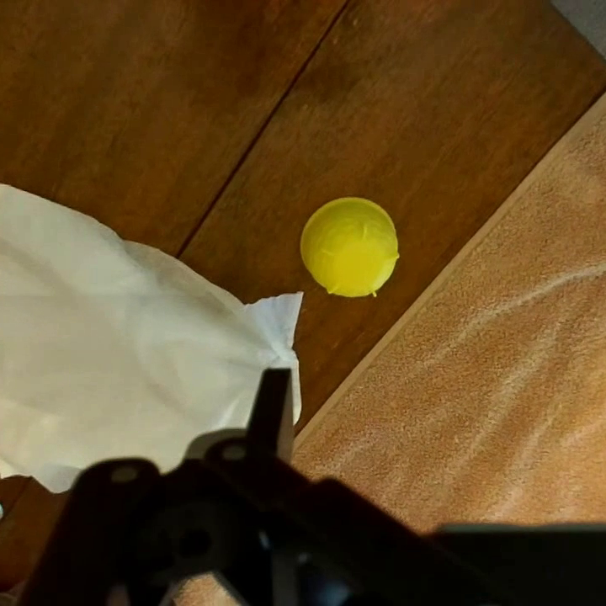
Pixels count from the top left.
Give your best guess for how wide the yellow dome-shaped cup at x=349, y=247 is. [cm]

approximately 5.8cm

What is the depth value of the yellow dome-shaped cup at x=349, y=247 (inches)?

approximately 13.6in

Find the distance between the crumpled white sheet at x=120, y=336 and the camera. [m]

approximately 0.363m

